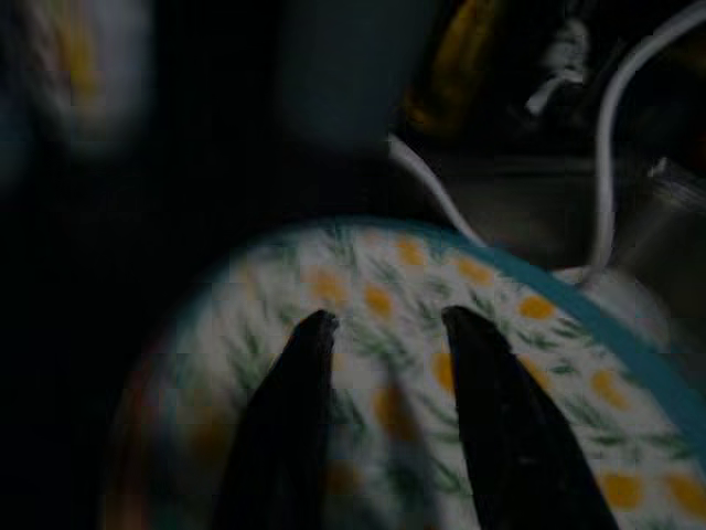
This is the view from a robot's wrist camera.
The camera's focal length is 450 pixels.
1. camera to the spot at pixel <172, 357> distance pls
13.8 cm
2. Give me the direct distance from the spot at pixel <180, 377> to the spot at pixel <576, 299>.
18.6 cm
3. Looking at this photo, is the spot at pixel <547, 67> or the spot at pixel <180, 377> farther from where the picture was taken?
the spot at pixel <547, 67>
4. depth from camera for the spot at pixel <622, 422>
17.5 cm
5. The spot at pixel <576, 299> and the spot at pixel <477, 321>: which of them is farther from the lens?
the spot at pixel <576, 299>
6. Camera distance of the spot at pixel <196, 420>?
12.6 cm
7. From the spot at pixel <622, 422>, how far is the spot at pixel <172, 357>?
16.9 cm
